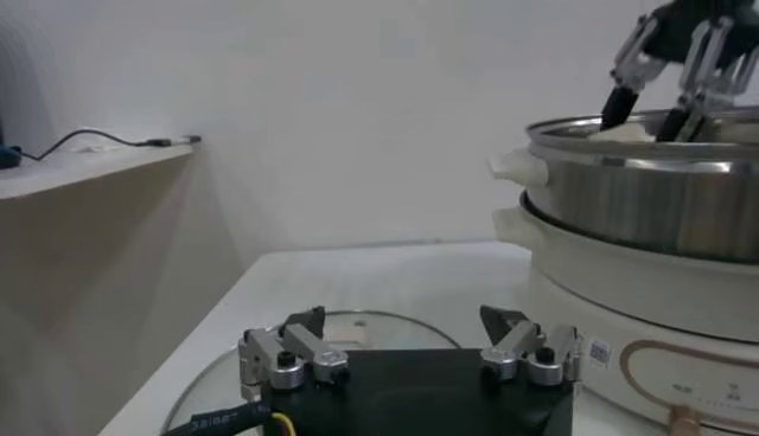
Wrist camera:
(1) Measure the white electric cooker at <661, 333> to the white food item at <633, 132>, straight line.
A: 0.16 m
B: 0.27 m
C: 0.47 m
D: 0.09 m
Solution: A
